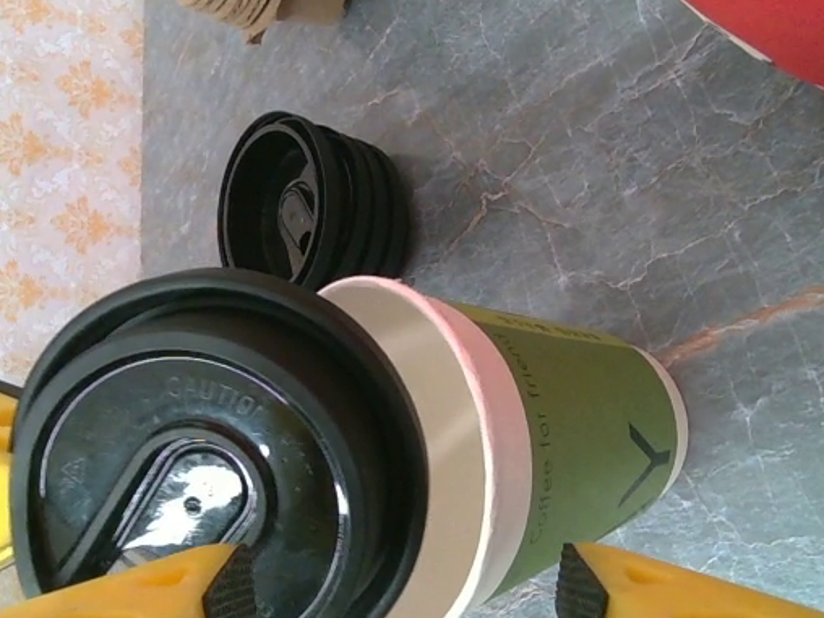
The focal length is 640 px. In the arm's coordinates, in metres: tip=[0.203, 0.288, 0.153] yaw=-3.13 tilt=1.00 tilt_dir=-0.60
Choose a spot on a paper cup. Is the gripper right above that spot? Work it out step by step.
Paper cup: pixel (555, 424)
Going straight down, the gripper lands at: (785, 472)
Gap right in the image ≈ -0.015 m
Gap up in the image ≈ 0.017 m
Image right, in the arm's axes = (cos(yaw), sin(yaw)) = (cos(-3.13), sin(-3.13)) = (-1.000, -0.012)
Image up, in the arm's axes = (-sin(yaw), cos(yaw)) = (0.012, -1.000)
Move = gap right × image right + gap up × image up = -0.015 × (-1.000, -0.012) + 0.017 × (0.012, -1.000) = (0.015, -0.017) m
Target = tip + move = (0.203, 0.288) + (0.015, -0.017) = (0.218, 0.271) m
Length of the move = √(0.015² + (-0.017)²) = 0.023 m
Lined up (within 0.02 m)? 0.023 ≥ 0.02, so no
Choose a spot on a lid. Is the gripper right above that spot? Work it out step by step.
Lid: pixel (210, 407)
Going straight down, the gripper lands at: (785, 472)
Gap right in the image ≈ -0.035 m
Gap up in the image ≈ 0.022 m
Image right, in the arm's axes = (cos(yaw), sin(yaw)) = (cos(-3.13), sin(-3.13)) = (-1.000, -0.012)
Image up, in the arm's axes = (-sin(yaw), cos(yaw)) = (0.012, -1.000)
Move = gap right × image right + gap up × image up = -0.035 × (-1.000, -0.012) + 0.022 × (0.012, -1.000) = (0.035, -0.022) m
Target = tip + move = (0.203, 0.288) + (0.035, -0.022) = (0.238, 0.266) m
Length of the move = √(0.035² + (-0.022)²) = 0.041 m
Lined up (within 0.02 m)? 0.041 ≥ 0.02, so no
